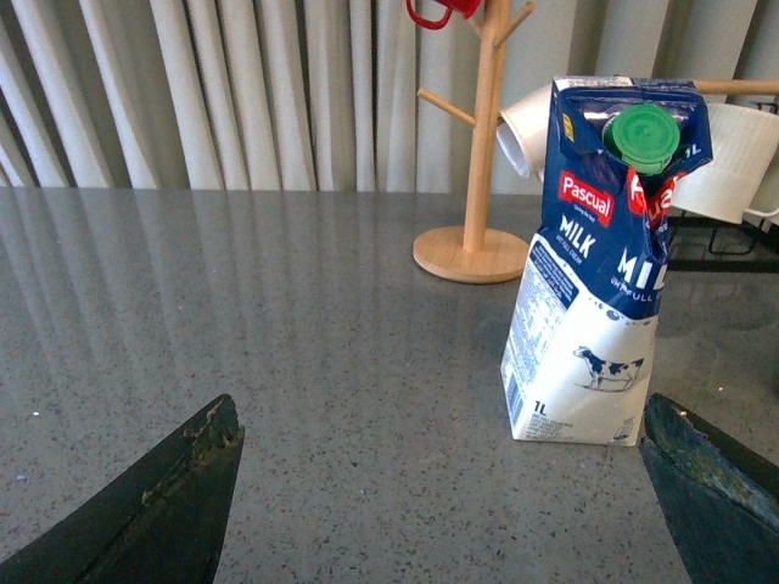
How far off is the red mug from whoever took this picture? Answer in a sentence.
Measured from the camera, the red mug is 16.4 inches away.

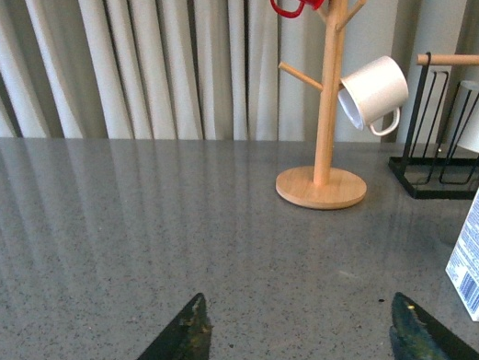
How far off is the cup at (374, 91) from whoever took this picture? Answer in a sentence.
Measured from the camera, the cup at (374, 91) is 17.1 inches away.

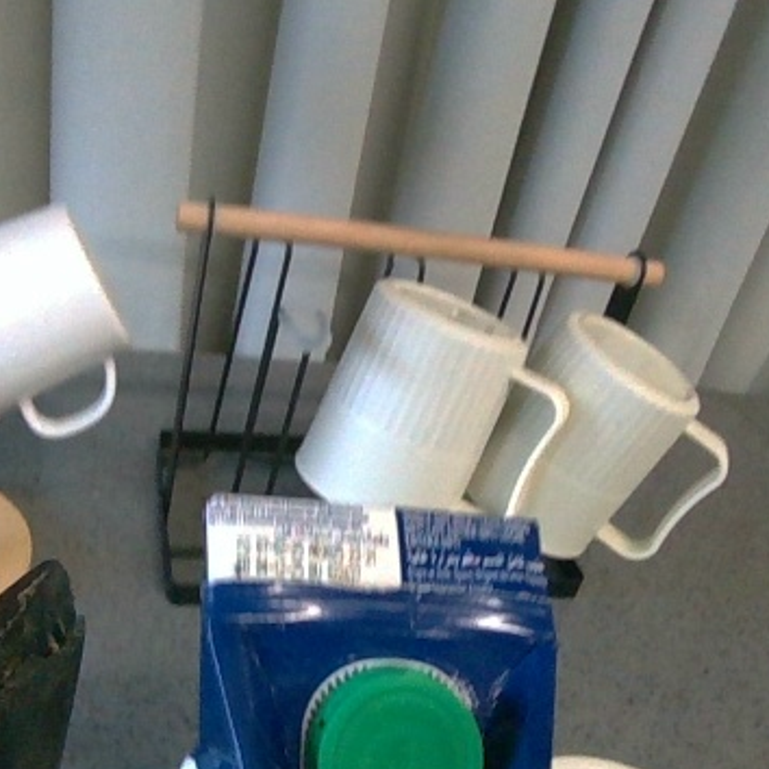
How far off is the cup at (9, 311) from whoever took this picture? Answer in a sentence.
Measured from the camera, the cup at (9, 311) is 12.6 inches away.

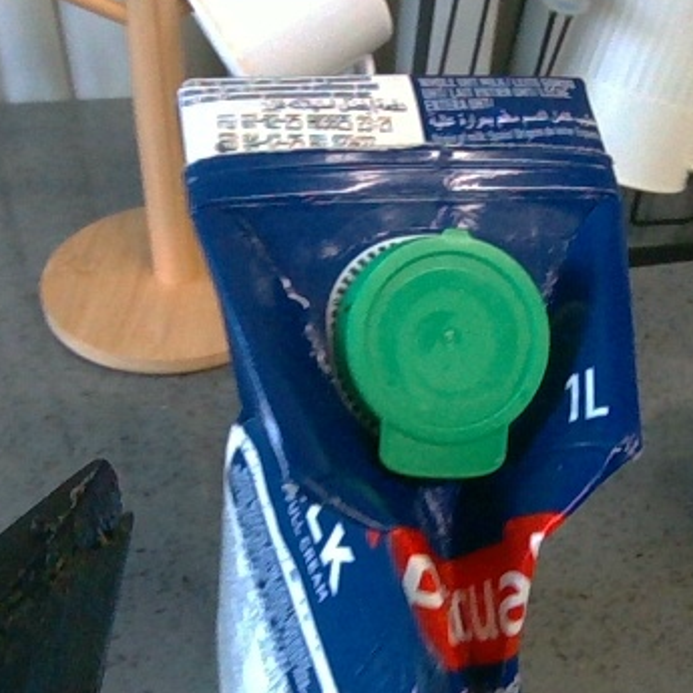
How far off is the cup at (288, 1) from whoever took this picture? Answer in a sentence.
Measured from the camera, the cup at (288, 1) is 12.1 inches away.

